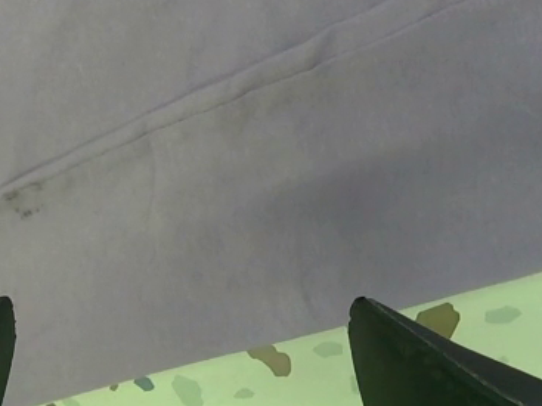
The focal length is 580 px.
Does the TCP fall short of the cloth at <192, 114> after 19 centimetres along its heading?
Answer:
no
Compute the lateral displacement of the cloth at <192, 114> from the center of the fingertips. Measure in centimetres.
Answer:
right: 0.4 centimetres
